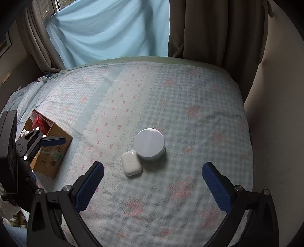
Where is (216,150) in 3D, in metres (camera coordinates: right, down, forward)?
(0.156, 0.051, 0.252)

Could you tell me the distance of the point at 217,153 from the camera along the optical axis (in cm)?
24.9

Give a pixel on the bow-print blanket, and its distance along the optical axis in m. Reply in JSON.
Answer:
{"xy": [199, 106], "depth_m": 0.325}

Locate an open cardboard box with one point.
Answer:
(52, 150)

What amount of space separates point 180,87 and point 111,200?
1.301 ft

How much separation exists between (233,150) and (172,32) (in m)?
0.575

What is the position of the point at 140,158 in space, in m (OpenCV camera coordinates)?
(-0.027, 0.066, 0.271)

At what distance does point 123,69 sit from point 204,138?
1.509ft

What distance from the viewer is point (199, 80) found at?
1.254ft

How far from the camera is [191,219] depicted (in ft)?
0.594

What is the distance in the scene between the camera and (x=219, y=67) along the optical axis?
447mm

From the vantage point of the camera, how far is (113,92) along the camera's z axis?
411 millimetres

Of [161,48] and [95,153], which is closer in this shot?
[95,153]

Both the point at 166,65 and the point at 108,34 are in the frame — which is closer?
the point at 166,65

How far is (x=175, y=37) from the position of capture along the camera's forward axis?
0.439 m

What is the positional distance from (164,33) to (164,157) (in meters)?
0.754

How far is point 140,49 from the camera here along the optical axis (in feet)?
2.316

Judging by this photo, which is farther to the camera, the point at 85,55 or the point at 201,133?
the point at 85,55

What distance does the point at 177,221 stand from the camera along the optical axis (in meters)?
0.184
